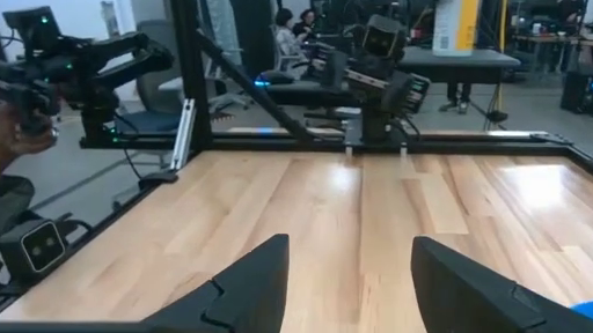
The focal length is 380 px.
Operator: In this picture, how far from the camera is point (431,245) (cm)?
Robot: Roughly 9.2 cm.
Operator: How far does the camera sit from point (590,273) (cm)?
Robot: 37.3 cm.
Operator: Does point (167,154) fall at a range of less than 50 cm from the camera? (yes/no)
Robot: No
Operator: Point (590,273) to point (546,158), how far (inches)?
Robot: That's roughly 15.0 in.
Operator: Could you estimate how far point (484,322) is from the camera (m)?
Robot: The camera is 0.064 m from point (484,322).
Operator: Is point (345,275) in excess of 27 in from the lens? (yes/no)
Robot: No
